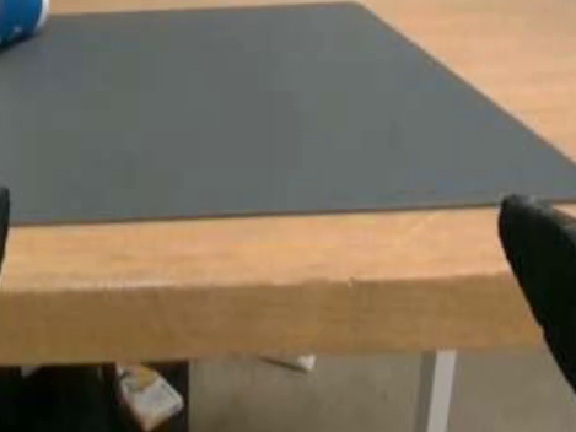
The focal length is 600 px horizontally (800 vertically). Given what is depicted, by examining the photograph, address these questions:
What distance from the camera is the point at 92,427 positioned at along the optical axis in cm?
112.9

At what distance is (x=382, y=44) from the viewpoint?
408 millimetres

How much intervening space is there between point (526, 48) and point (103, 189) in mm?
288

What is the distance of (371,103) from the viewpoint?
0.985ft

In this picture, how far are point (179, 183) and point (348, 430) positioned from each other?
114.3 cm

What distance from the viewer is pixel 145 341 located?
0.171 meters

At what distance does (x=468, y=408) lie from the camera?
4.447 feet

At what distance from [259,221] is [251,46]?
234 millimetres

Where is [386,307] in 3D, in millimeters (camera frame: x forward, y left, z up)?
(177, -27, -20)

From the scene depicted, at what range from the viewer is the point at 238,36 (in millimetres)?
441

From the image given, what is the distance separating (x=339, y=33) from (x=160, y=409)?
0.855 m

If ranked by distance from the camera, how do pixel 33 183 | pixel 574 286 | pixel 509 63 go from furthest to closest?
1. pixel 509 63
2. pixel 33 183
3. pixel 574 286

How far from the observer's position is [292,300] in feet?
0.570

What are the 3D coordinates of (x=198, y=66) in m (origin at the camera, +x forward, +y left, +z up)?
(0.365, 0.056, 0.069)

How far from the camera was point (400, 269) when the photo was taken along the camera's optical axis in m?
0.179

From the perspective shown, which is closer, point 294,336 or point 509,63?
point 294,336

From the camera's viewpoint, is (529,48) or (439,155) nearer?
(439,155)

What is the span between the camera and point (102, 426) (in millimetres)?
1131

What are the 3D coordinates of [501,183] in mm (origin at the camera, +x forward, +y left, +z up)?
(223, -74, 9)

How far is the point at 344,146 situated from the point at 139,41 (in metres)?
0.233

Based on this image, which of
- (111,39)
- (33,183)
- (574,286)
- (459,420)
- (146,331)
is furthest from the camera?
(459,420)

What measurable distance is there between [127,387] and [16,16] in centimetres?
86.3

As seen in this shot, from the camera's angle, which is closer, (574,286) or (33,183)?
(574,286)
